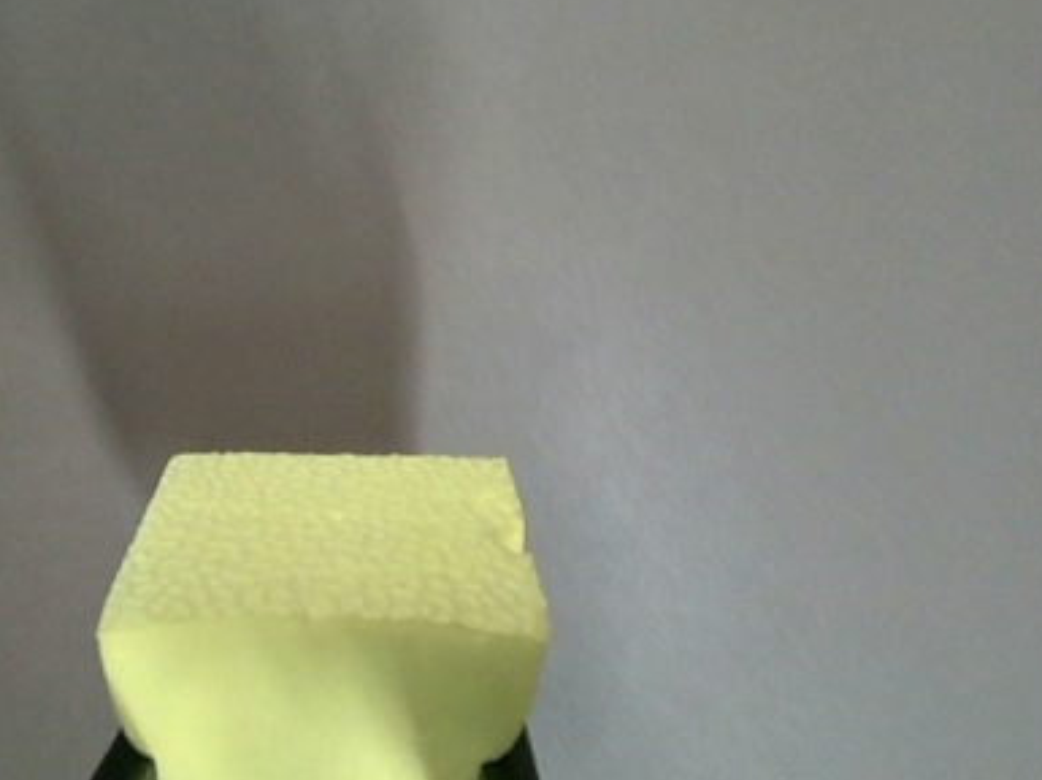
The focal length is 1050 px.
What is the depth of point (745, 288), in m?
0.231
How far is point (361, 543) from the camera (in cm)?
15.1
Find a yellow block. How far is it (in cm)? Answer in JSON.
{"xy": [320, 635], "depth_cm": 13.2}
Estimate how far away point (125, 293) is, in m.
0.229
